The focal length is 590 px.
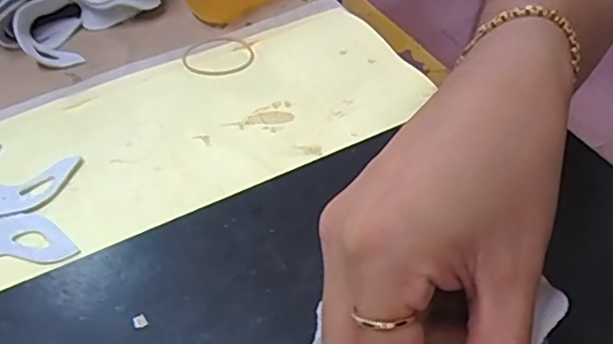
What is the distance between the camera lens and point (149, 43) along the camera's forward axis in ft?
1.357

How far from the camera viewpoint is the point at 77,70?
39.7cm

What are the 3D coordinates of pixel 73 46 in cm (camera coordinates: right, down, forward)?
(-16.3, -8.8, 42.0)

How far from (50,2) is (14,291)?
242 millimetres

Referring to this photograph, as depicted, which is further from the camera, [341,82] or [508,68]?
[341,82]

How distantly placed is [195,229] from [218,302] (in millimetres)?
41

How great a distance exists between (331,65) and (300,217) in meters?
0.150

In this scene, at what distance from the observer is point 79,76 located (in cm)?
39.3

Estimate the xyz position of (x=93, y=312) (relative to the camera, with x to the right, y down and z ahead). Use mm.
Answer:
(-86, 57, 238)

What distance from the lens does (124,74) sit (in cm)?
39.0

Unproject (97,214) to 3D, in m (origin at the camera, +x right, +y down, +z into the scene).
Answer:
(-0.108, 0.022, 0.307)

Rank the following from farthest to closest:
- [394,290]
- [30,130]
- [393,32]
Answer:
1. [393,32]
2. [30,130]
3. [394,290]

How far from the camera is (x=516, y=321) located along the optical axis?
18.0 centimetres

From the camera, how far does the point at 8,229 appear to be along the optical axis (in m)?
0.300

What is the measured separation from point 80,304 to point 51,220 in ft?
0.262

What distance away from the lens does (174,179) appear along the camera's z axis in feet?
1.053

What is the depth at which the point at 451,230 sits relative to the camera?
0.171 meters

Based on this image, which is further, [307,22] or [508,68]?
[307,22]

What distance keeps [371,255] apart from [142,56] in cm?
28.4

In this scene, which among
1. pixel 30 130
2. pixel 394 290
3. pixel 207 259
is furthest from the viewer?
pixel 30 130

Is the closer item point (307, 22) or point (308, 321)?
point (308, 321)

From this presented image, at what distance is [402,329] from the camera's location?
0.561ft

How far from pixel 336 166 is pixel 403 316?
0.410 feet
